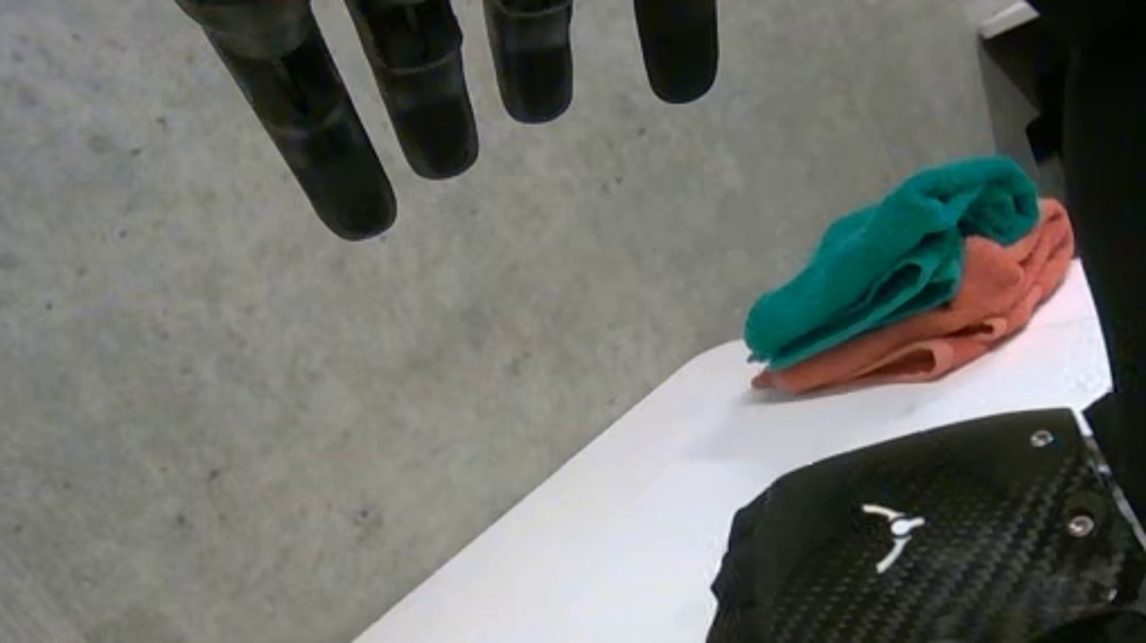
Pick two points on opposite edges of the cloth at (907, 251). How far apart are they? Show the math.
Actual size: about 23.4 cm
Edge pixels: (750, 344), (1028, 181)
Size in pixels = sqrt((1028 - 750)^2 + (344 - 181)^2) = 322 px
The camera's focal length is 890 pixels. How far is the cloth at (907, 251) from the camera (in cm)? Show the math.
Depth = focal length * actual size / size in pixels = 890 * 23.4 / 322 = 64.7 cm
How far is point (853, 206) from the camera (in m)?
1.28
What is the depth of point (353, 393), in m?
0.73
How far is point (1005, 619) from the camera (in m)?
0.20
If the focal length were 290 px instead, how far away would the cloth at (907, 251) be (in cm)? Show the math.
Depth = focal length * actual size / size in pixels = 290 * 23.4 / 322 = 21.1 cm
